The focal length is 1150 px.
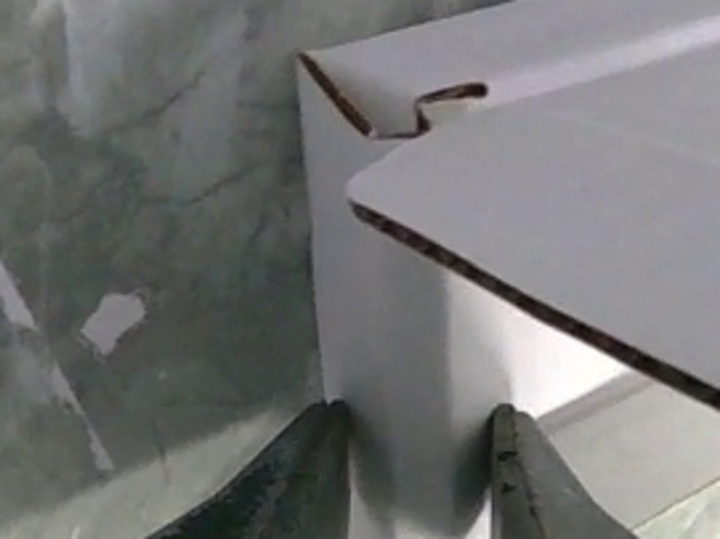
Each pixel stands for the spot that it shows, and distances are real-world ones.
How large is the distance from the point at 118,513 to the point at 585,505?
0.230 feet

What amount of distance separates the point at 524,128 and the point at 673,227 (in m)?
0.029

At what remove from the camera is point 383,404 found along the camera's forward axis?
139mm

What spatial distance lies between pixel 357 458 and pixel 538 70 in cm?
5.8

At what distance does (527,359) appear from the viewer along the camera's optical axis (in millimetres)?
143

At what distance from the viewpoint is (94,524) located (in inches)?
5.88

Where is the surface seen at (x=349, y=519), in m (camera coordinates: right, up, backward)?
(-0.001, -0.032, -0.148)

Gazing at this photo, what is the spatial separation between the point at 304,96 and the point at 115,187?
0.024 m

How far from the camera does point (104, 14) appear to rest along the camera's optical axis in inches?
4.73

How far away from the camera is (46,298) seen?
0.132 metres

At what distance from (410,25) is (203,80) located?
0.027 metres

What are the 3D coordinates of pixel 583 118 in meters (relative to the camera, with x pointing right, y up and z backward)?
(0.022, 0.015, -0.113)

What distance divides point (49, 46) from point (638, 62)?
2.47 inches

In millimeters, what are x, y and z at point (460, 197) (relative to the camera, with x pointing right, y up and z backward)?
(9, 6, -100)

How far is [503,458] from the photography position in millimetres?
120

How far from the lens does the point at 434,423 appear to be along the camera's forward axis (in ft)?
0.449

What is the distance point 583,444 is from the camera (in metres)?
0.160

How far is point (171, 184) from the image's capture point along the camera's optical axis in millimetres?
133
